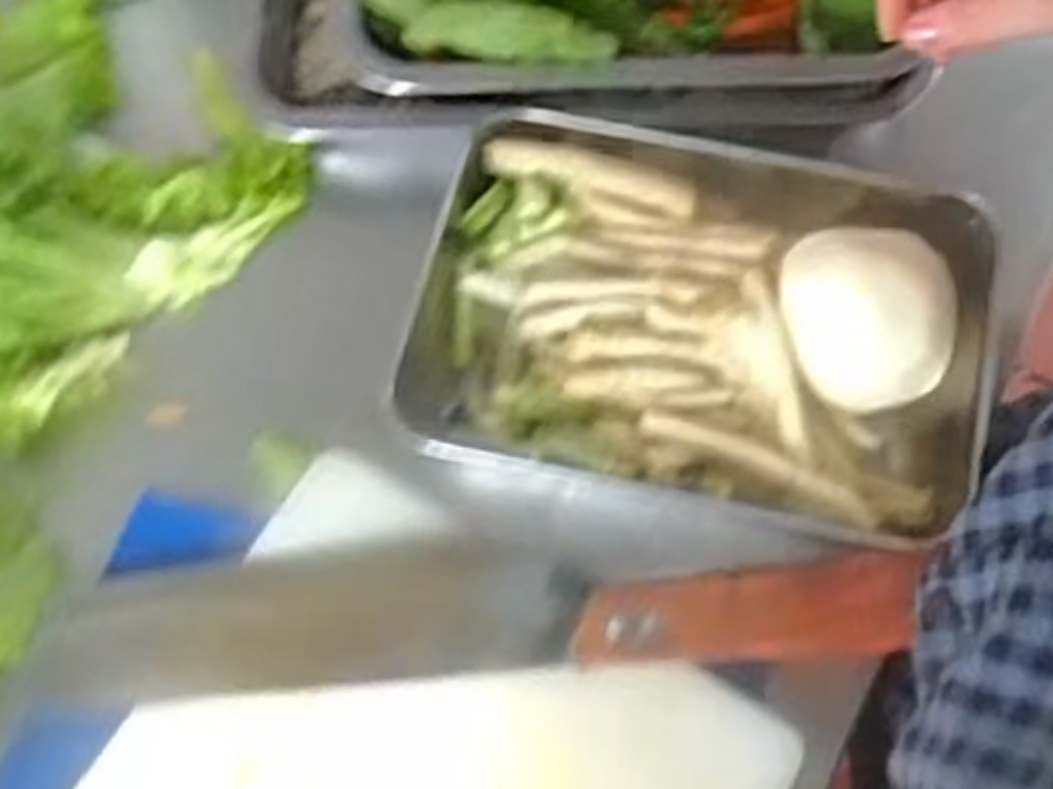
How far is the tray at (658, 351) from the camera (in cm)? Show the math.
Opposite edges: (425, 265), (991, 389)
Physical size across the line of sight ≈ 23.2 cm
Apparent size = √((991 - 425)² + (389 - 265)²) = 579 px
Focal length ≈ 1230 px
Distance = focal length × physical size / apparent size = 1230 × 23.2 / 579 = 49.3 cm
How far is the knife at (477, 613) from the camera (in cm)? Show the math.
Opposite edges: (45, 636), (921, 584)
Physical size across the line of sight ≈ 31.7 cm
Apparent size = √((921 - 45)² + (636 - 584)²) = 878 px
Distance = focal length × physical size / apparent size = 1230 × 31.7 / 878 = 44.4 cm
